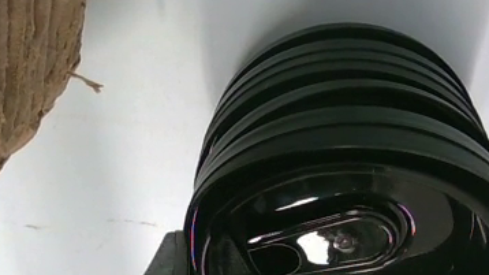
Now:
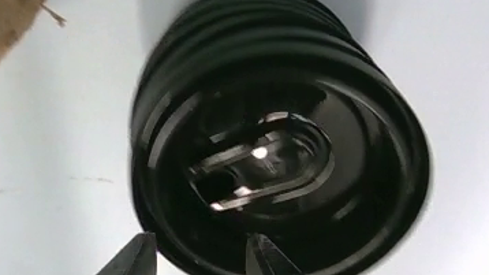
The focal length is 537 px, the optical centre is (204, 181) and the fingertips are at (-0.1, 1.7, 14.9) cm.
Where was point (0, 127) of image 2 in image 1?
[37, 166]
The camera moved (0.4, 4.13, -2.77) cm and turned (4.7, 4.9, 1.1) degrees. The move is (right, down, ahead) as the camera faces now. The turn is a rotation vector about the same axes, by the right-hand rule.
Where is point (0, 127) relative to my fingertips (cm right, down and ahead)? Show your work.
In image 1: (37, 166)
Lens distortion: small
With the camera's turn undone = (37, 166) rotated by (-4.7, -4.9, -1.1) degrees = (-15, 214)
Disparity in y = 214 - 127 = 87 px
Pixels from centre = 214 - 181 = 33 px
Depth = (focal length * move down - pixels from centre * move ahead) / disparity = (537 * 4.13 - 33 * (-2.77)) / 87 = (2217.81 - (-91.41)) / 87 = 2309.22 / 87 = 26.5 cm
Right of the camera = (x - centre x) * depth / focal length = (0 - 204) * 26.5 / 537 = -10.1 cm
Down from the camera = (y - centre y) * depth / focal length = (127 - 181) * 26.5 / 537 = -2.7 cm
From the fingertips = (right, down, depth) - fingertips = (-10.1, -2.7, 26.5) - (-0.1, 1.7, 14.9) = (-10.0, -4.4, 11.6) cm
If I closed now, would that point be between the fingertips? no
